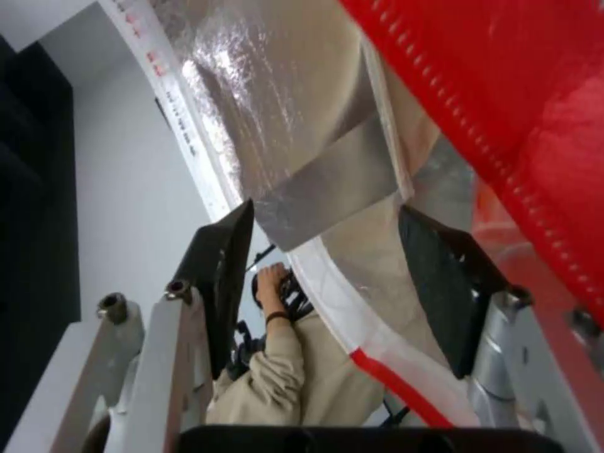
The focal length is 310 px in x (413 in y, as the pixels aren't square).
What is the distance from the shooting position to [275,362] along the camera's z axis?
0.865m

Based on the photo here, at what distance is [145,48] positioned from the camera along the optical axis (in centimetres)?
25.5

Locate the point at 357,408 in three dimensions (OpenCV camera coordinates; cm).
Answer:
(16.7, 40.0, 89.4)

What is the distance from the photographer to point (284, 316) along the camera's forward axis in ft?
3.122

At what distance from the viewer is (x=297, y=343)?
0.894 meters

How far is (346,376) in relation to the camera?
86.9cm

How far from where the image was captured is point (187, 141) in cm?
27.4

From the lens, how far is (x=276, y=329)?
91.0 cm

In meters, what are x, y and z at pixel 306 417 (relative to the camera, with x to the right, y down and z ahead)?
(0.016, 0.405, 0.862)

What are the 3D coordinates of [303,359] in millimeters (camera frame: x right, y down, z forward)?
(8, 291, 895)

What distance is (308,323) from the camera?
926mm

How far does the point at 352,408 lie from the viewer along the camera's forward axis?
34.99 inches
